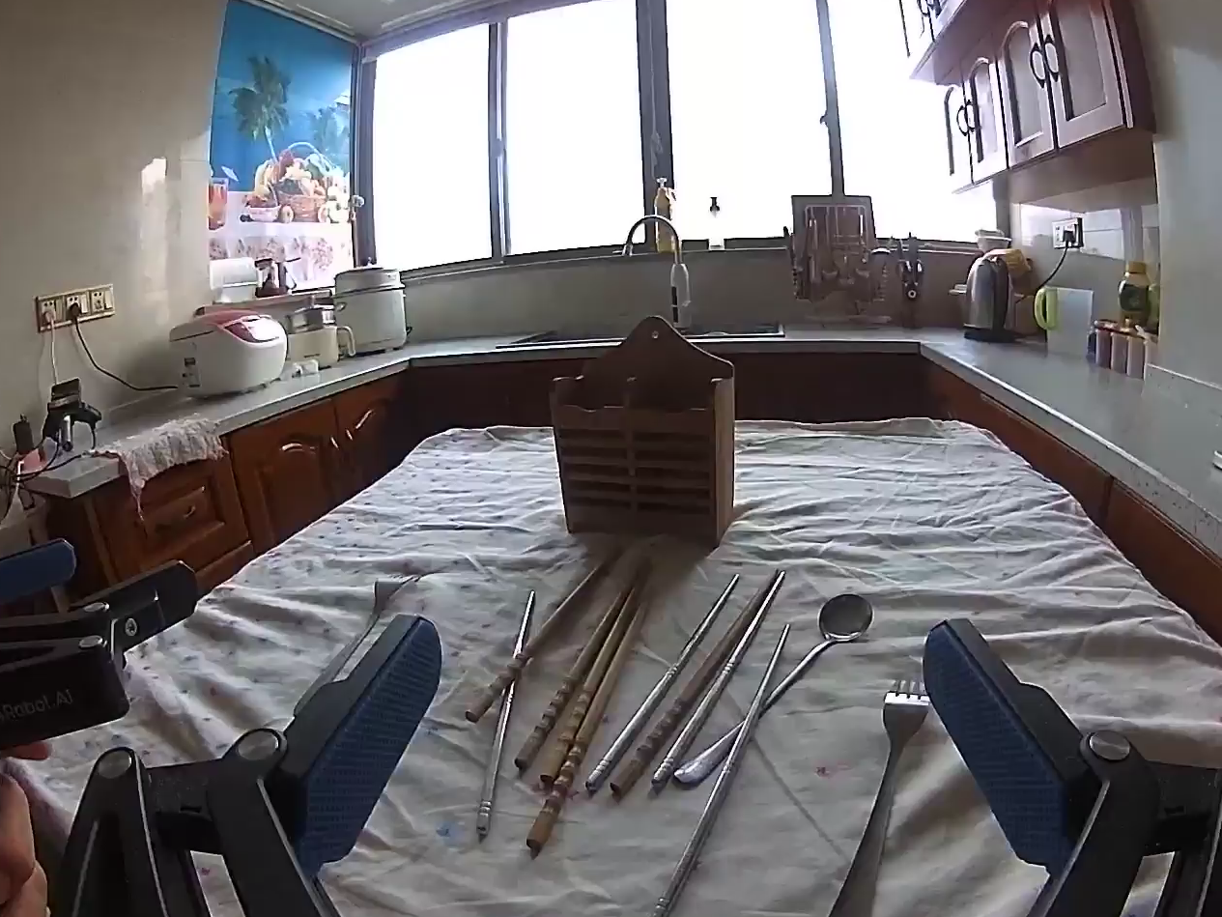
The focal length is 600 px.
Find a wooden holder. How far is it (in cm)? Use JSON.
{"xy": [646, 419], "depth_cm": 48.4}
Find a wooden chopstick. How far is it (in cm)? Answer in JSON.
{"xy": [571, 603], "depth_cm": 40.4}
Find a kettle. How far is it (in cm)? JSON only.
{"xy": [984, 315], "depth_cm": 139.9}
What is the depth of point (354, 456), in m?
1.393
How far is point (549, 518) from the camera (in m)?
0.554
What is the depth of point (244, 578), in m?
0.433
